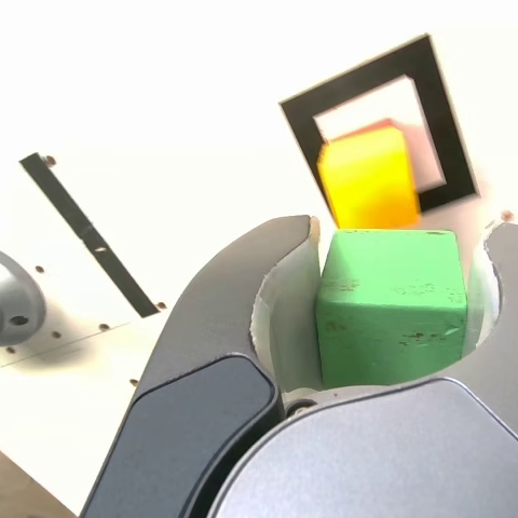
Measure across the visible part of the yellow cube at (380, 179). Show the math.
Physical size: about 4.1 cm
Endpoints: (325, 191), (411, 173)
Size in the image = sqrt((411 - 325)^2 + (191 - 173)^2) = 88 px
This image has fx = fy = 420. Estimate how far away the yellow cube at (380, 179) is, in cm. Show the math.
Depth = focal length * physical size / size in the image = 420 * 4.1 / 88 = 19.6 cm
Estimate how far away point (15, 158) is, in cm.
29.9
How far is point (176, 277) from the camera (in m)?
0.337
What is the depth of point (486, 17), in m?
0.230
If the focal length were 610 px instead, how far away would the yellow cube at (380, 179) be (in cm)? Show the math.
Depth = focal length * physical size / size in the image = 610 * 4.1 / 88 = 28.4 cm
